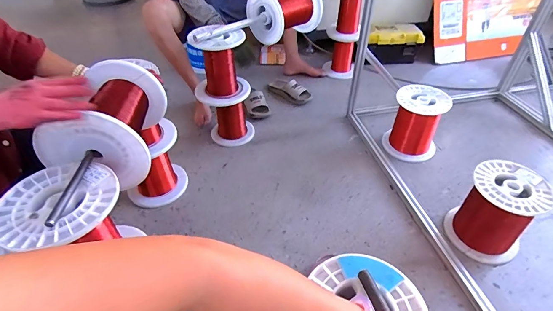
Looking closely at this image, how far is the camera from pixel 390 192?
1.158 m

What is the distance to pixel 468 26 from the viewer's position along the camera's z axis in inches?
71.56

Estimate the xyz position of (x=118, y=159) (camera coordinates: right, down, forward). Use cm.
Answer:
(-32.4, 0.9, 66.0)

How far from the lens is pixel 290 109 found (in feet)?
4.921

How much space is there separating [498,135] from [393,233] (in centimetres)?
70.5

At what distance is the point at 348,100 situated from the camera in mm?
1525

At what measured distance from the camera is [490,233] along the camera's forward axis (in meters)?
0.921

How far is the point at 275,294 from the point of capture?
299 millimetres

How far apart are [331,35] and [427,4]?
652 mm

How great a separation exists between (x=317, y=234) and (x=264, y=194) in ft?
0.801

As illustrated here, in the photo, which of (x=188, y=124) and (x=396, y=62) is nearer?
(x=188, y=124)

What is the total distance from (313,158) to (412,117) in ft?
1.322

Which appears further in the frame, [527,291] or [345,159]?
[345,159]

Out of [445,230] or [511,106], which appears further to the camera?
[511,106]

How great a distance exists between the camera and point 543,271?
36.52 inches

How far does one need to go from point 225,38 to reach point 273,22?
0.717 ft

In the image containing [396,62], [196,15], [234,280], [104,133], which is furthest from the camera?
[396,62]

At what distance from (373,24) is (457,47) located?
0.492 metres

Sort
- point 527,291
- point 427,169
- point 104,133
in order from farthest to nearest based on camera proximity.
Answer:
point 427,169 → point 527,291 → point 104,133

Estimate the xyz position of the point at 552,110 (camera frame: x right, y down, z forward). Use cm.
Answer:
(121.9, -19.8, 141.0)

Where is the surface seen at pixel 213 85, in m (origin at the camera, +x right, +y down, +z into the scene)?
(-0.235, -0.262, 1.200)

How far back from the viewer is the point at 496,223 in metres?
0.888

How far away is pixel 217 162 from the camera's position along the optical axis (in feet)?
4.198
